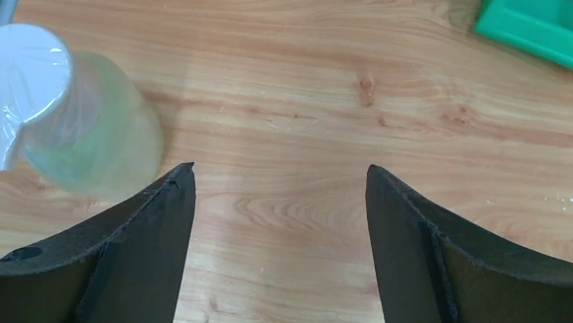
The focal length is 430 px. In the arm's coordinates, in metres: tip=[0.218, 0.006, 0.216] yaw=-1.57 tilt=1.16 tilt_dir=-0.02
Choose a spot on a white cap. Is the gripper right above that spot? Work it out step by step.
White cap: pixel (17, 75)
Where the gripper would land: (265, 213)
Error right in the image ~ -0.111 m
Error up in the image ~ 0.043 m
Image right, in the arm's axes = (cos(yaw), sin(yaw)) = (cos(-1.57), sin(-1.57)) = (0.001, -1.000)
Image up, in the arm's axes = (-sin(yaw), cos(yaw)) = (1.000, 0.001)
Move = error right * image right + error up * image up = -0.111 * (0.001, -1.000) + 0.043 * (1.000, 0.001) = (0.043, 0.111) m
Goal = tip + move = (0.218, 0.006) + (0.043, 0.111) = (0.261, 0.117) m
Distance to move = sqrt(0.043**2 + 0.111**2) = 0.119 m
Lined up (within 0.02 m)? 0.119 >= 0.02, so no
